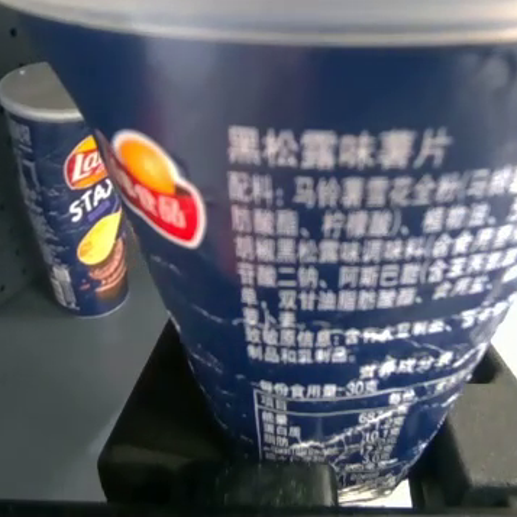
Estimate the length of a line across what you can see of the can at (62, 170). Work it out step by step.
Actual size ≈ 21.0 cm
Edges: (29, 66), (108, 313)
Size in pixels = sqrt((108 - 29)^2 + (313 - 66)^2) = 259 px
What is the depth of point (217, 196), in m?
0.041
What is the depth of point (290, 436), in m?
0.065
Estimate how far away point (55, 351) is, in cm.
40.5
